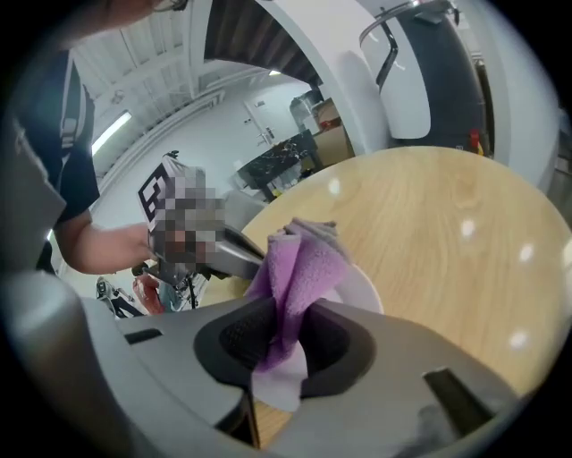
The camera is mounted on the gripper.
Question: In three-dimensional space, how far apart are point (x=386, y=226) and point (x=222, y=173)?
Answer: 3.499 m

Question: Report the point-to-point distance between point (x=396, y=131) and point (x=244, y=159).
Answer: 3.178 m

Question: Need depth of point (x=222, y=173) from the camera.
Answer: 2.929 m

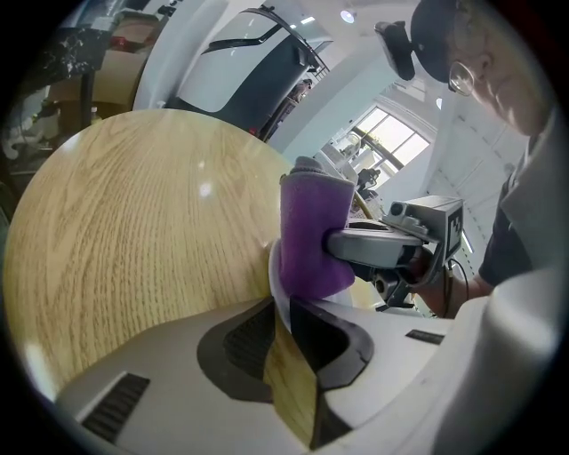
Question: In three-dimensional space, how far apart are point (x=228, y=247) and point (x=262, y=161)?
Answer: 0.241 m

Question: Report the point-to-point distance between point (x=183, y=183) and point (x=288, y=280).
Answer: 0.138 m

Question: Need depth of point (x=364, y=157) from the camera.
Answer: 4.509 m

